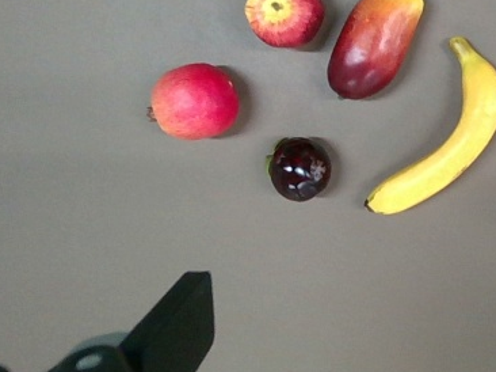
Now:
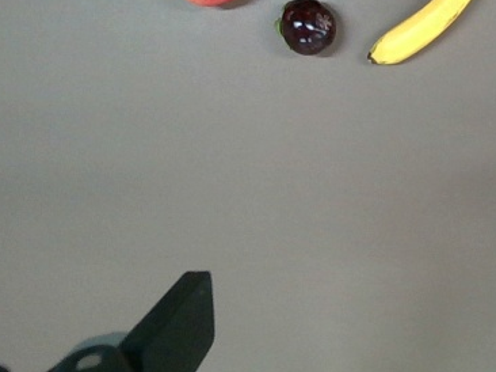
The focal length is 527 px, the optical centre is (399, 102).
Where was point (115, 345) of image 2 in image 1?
on the gripper
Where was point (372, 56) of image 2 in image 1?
[369, 204]
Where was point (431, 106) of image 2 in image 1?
[434, 259]
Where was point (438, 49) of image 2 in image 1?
[444, 197]
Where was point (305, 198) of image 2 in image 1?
[288, 351]
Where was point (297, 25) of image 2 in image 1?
[287, 169]
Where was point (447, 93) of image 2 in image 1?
[453, 245]
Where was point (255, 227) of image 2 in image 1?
out of view
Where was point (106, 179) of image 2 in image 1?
[72, 314]
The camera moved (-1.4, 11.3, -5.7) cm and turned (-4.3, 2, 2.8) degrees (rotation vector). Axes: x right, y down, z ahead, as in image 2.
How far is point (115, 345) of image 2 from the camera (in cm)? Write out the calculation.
Same point in image 1: it moves with the camera, so can't triangulate
Depth ~ 11.4 cm
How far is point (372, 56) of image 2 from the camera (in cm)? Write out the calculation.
Same point in image 1: (369, 204)
Lens distortion: small
With the camera's turn undone = (369, 204) rotated by (4.3, -2, -2.8) degrees = (355, 165)
Shift in y = 165 - 56 = 109 px
Pixels from centre = 165 - 102 = 63 px
Depth = (focal length * move down - pixels from centre * move ahead) / shift = (527 * 11.3 - 63 * (-5.7)) / 109 = (5955.1 - (-359.1)) / 109 = 6314.2 / 109 = 57.9 cm
